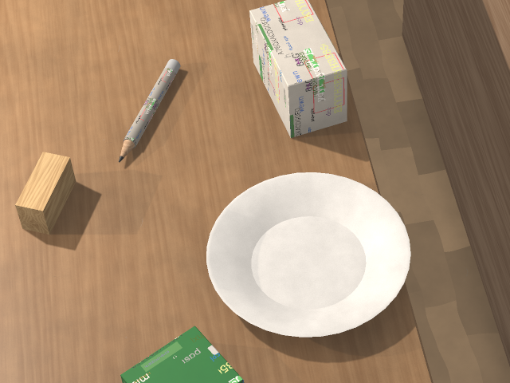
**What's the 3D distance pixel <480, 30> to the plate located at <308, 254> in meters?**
0.80

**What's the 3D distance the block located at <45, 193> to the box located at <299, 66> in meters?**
0.27

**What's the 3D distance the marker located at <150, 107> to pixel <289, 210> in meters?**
0.20

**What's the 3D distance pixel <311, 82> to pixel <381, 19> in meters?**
1.33

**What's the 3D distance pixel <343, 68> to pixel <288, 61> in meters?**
0.05

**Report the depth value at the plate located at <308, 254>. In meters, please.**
1.26

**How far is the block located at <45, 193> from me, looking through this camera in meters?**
1.28

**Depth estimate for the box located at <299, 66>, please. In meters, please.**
1.31

